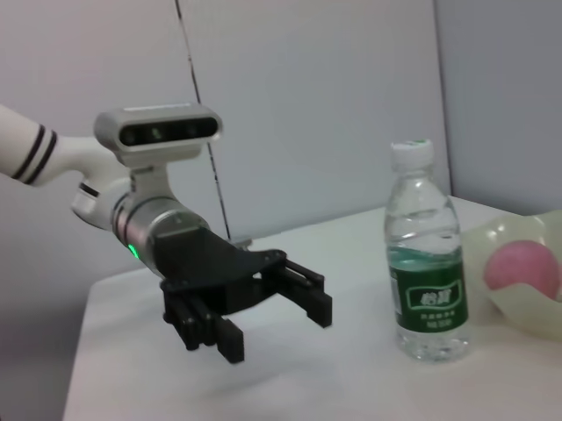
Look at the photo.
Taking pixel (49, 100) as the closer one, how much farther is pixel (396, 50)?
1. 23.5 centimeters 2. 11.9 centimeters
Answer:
2. 11.9 centimeters
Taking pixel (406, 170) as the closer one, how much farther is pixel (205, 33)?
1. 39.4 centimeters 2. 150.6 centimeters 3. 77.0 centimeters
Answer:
1. 39.4 centimeters
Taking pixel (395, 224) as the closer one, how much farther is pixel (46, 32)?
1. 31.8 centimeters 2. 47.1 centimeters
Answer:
1. 31.8 centimeters
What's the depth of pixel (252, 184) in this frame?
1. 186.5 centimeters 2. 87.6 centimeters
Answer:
2. 87.6 centimeters
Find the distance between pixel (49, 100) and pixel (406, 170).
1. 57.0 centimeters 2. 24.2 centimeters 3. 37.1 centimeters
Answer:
1. 57.0 centimeters
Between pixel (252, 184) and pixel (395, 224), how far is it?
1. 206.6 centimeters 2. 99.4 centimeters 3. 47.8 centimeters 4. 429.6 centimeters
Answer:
3. 47.8 centimeters
